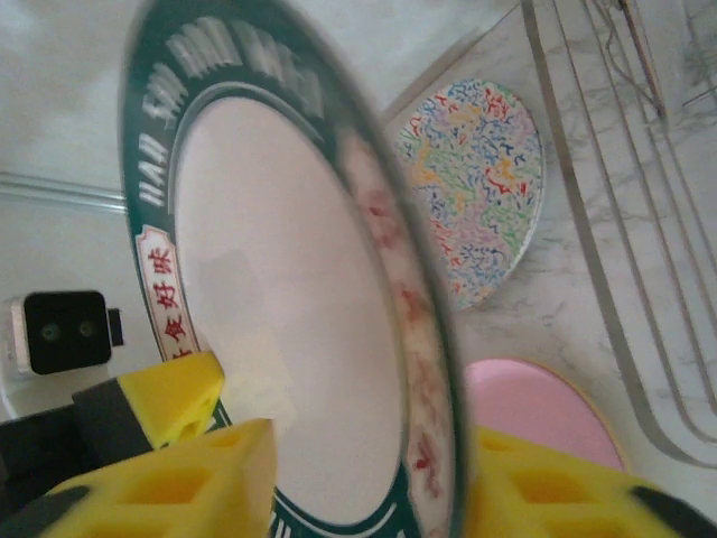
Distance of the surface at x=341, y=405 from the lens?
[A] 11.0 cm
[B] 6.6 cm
A
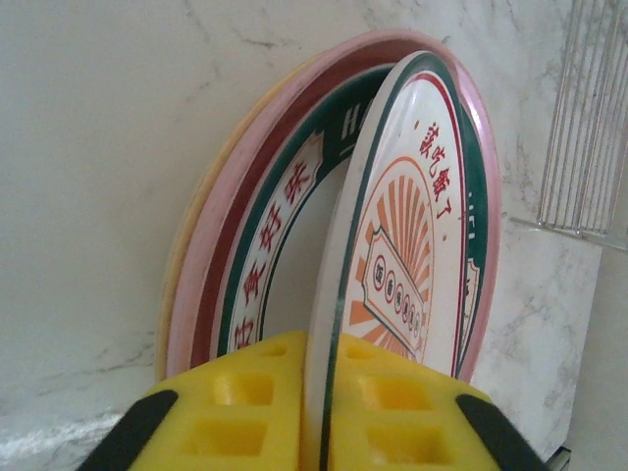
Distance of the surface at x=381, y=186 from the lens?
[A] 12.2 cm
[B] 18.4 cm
A
